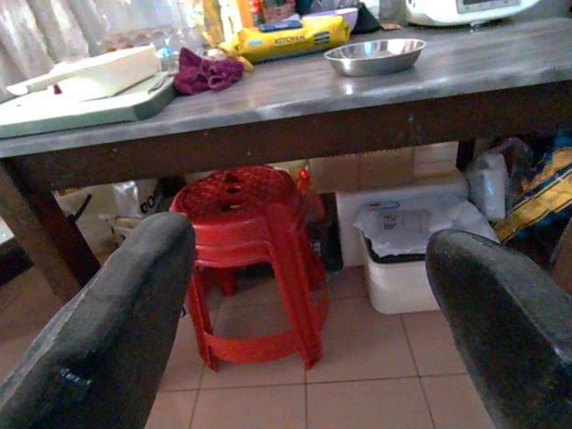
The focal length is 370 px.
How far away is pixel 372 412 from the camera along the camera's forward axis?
829 millimetres

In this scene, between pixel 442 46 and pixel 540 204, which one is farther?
pixel 540 204

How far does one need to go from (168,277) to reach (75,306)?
0.020 meters

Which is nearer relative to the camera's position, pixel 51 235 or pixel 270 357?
pixel 51 235

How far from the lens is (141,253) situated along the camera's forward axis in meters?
0.073

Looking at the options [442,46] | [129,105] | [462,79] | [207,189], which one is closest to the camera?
[462,79]

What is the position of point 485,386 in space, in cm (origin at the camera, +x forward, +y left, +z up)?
(7.6, -4.1, -3.6)

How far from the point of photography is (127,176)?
0.567 m

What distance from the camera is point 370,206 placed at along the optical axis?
41.60 inches

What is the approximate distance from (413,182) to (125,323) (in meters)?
1.085

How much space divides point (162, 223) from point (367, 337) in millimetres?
993

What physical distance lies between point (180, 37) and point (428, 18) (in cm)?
63.0

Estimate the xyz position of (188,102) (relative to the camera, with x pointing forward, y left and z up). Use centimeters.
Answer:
(56.3, 15.8, 17.6)

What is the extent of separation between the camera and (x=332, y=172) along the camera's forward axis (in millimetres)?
1053

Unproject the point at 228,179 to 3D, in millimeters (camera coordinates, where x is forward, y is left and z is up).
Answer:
(890, 149, 88)

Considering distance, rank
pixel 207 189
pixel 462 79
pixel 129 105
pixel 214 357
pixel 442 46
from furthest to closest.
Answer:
pixel 214 357
pixel 207 189
pixel 442 46
pixel 129 105
pixel 462 79

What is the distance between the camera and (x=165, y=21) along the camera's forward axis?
0.994 meters

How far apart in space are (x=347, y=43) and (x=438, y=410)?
85.9 centimetres

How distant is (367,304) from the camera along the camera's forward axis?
1086 millimetres

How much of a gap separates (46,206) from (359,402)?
0.782 metres

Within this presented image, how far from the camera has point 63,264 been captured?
0.677 metres

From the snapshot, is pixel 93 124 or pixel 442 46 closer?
pixel 93 124

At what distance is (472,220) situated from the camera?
36.22 inches
